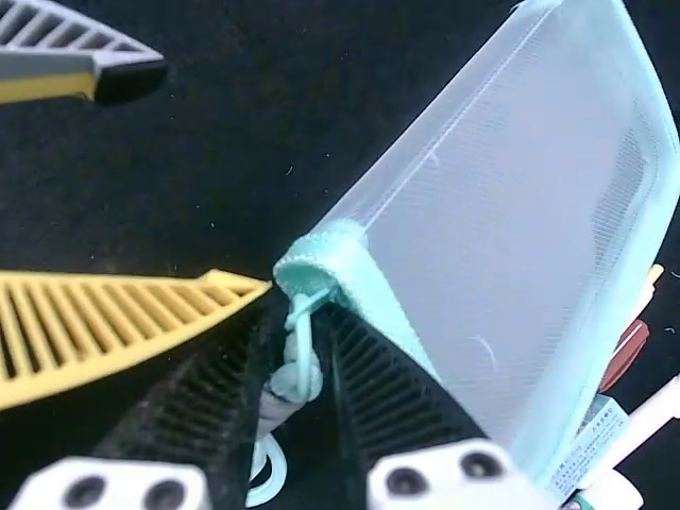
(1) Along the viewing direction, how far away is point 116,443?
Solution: Roughly 8.0 cm
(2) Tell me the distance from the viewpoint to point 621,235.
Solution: Roughly 24.8 cm
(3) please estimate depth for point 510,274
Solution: Roughly 22.8 cm
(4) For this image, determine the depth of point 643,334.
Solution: Roughly 23.7 cm
